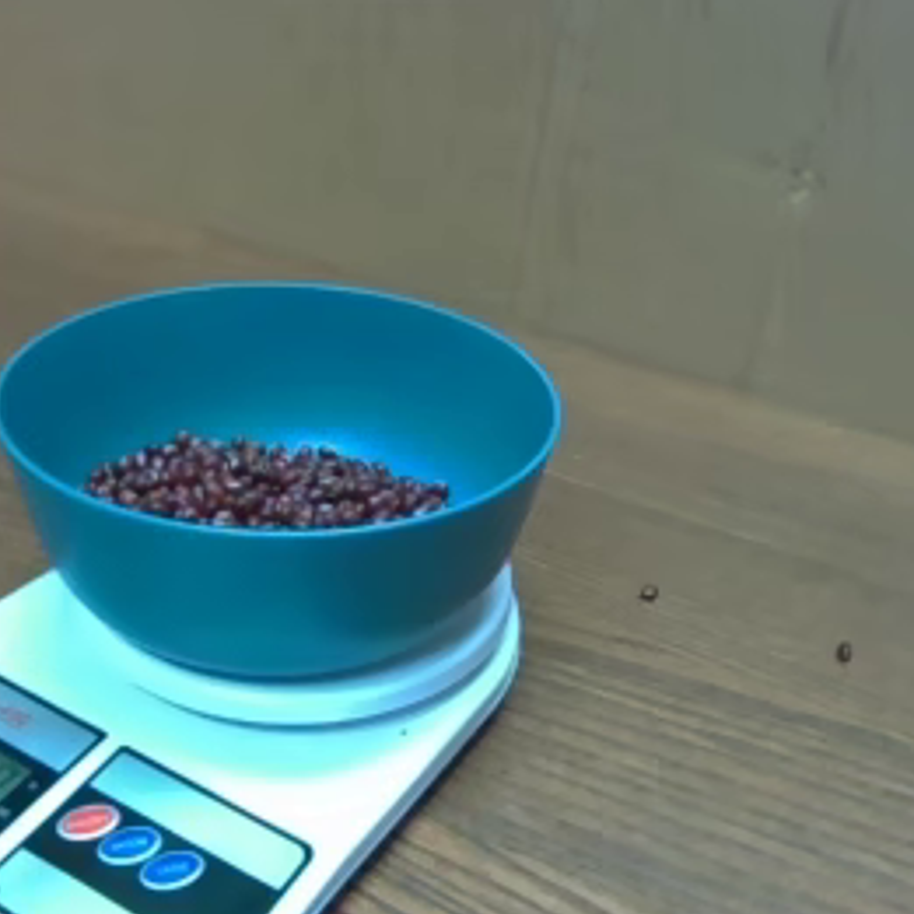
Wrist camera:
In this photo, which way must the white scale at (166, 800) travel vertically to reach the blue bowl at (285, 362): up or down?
Up.

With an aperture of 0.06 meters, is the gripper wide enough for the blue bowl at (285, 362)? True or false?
False.

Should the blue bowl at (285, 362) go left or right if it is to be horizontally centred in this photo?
Right.

